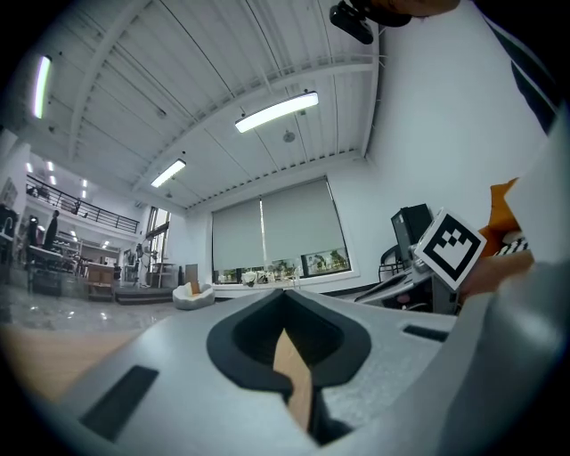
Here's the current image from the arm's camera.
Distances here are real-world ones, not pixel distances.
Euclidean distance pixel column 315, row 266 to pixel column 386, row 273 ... 1405 millimetres
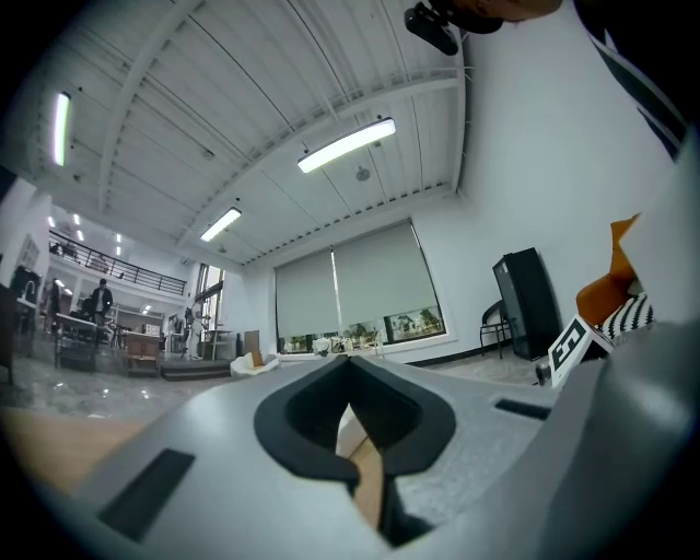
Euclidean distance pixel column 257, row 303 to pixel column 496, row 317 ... 4877 millimetres
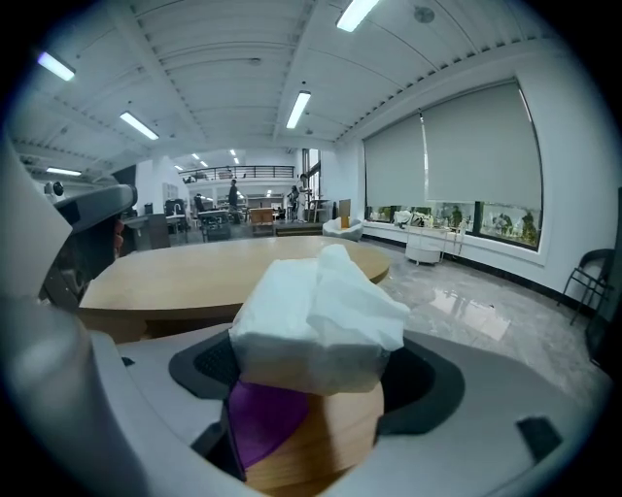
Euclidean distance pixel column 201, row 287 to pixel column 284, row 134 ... 4689 millimetres
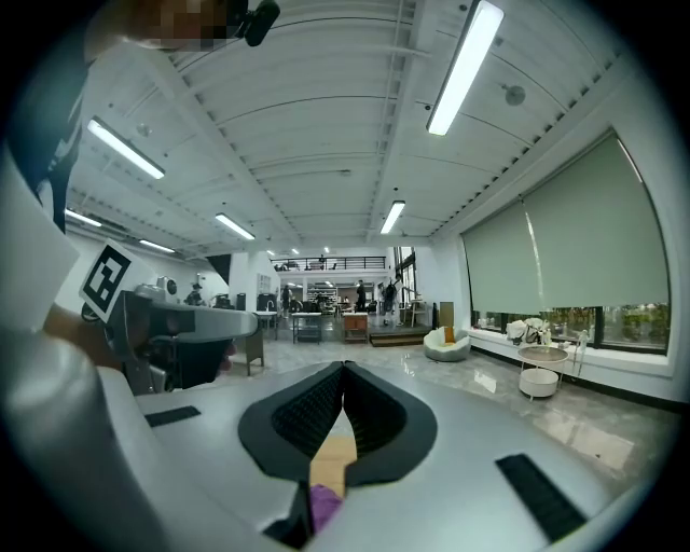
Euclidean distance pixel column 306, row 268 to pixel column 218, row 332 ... 5260 millimetres
